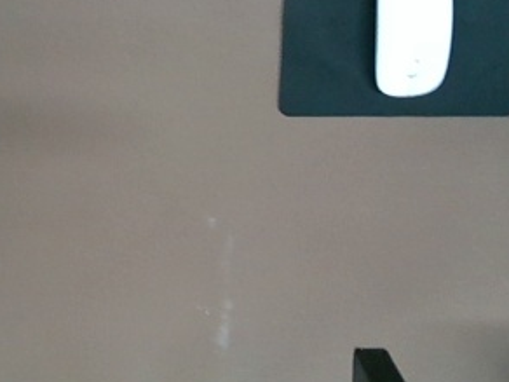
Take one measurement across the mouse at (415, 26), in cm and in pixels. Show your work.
Physical size ~ 5.9 cm
Edges: (377, 26), (452, 26)
Size in the image = 452 - 377 = 75 px
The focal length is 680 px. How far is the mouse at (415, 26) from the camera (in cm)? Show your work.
Depth = focal length * physical size / size in the image = 680 * 5.9 / 75 = 53.5 cm
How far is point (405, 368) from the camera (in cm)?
64.9
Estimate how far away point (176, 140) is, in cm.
56.5
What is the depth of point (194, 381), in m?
0.641
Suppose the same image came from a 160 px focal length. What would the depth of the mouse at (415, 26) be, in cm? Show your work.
Depth = focal length * physical size / size in the image = 160 * 5.9 / 75 = 12.6 cm
